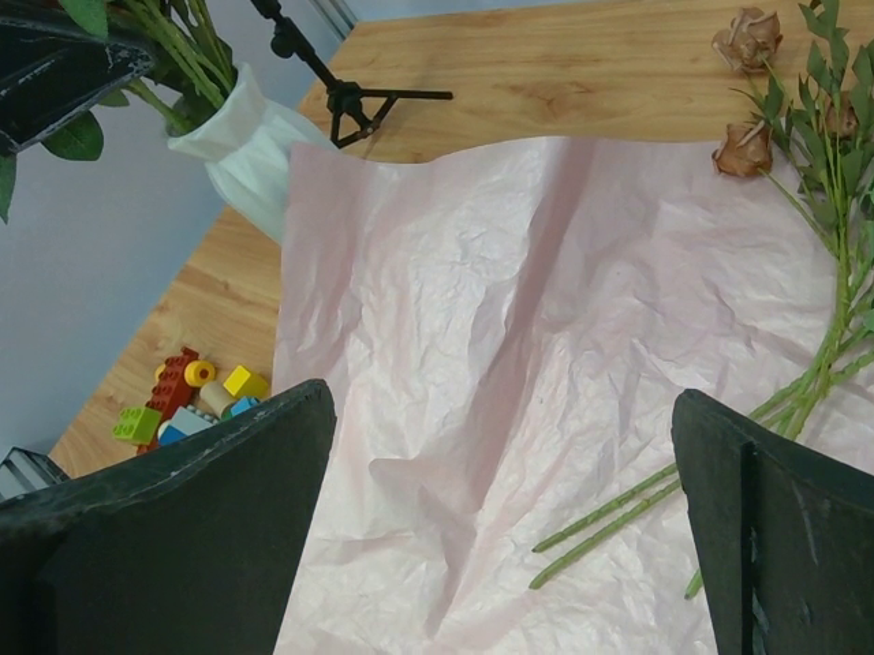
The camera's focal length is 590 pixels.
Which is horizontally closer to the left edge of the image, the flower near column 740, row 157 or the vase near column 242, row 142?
The vase.

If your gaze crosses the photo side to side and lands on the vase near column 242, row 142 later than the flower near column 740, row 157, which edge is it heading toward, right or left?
Left.

